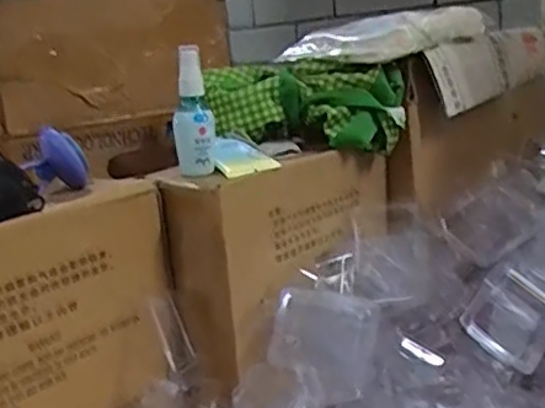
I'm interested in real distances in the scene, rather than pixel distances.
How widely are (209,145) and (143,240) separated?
0.113 m

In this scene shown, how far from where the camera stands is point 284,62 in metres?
0.789

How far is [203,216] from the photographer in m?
0.644

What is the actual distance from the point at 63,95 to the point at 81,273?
0.321 m

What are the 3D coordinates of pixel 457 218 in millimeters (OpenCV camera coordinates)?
(188, 14, 745)

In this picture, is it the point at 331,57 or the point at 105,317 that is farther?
the point at 331,57

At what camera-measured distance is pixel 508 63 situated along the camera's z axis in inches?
36.49

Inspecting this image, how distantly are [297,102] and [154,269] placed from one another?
0.255m

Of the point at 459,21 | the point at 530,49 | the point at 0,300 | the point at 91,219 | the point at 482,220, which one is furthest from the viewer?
the point at 530,49

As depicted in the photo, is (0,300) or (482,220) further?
(482,220)

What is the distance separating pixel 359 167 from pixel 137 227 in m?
0.277

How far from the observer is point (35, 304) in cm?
56.8

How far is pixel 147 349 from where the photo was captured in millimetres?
653

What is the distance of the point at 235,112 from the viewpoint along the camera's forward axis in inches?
30.98

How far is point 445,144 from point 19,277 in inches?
20.65

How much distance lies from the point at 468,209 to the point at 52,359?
0.437 metres

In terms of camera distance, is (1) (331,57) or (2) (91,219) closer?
(2) (91,219)

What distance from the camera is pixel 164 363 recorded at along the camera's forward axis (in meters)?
0.663

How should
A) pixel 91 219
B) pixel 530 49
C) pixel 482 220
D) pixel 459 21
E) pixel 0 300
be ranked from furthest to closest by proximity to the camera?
pixel 530 49 > pixel 459 21 > pixel 482 220 > pixel 91 219 > pixel 0 300

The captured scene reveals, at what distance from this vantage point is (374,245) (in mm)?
747

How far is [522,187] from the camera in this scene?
796 mm

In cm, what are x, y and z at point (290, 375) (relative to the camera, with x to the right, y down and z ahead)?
(1.7, 16.0, 67.1)

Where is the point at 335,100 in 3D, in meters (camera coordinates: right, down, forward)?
(0.067, -0.111, 0.768)
